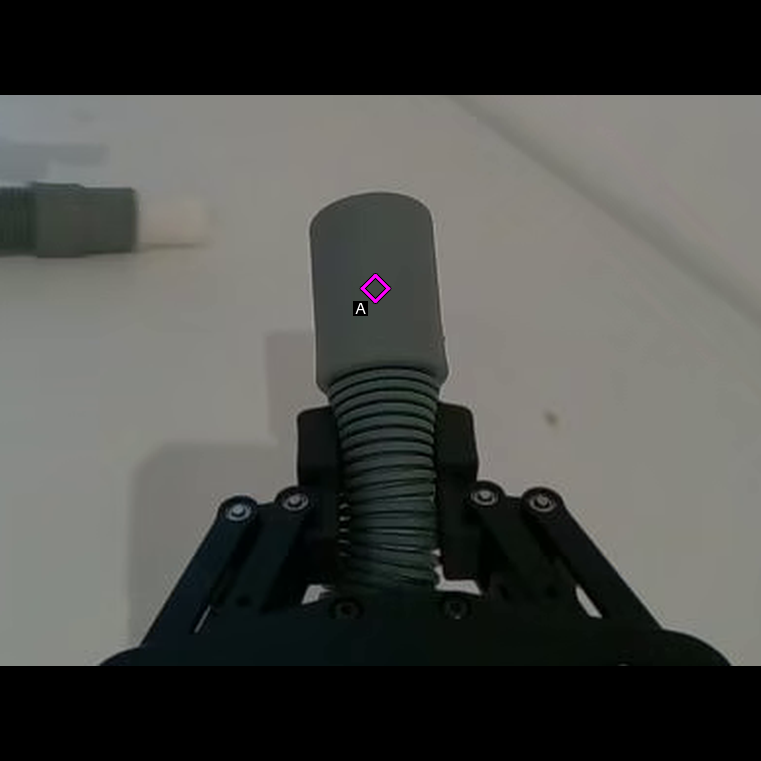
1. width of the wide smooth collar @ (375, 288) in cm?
2.8 cm
